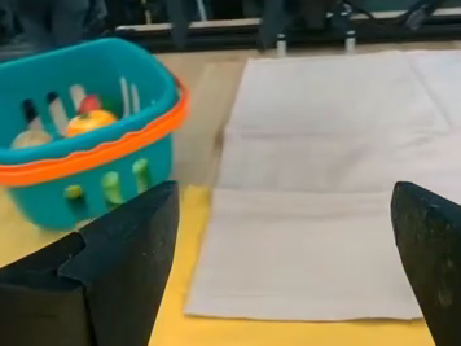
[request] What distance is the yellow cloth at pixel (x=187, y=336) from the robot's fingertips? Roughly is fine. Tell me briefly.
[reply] Something like 7 inches.
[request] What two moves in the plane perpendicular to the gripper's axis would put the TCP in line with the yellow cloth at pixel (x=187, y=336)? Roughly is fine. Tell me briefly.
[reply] Shift 2 inches to the left and 6 inches down.
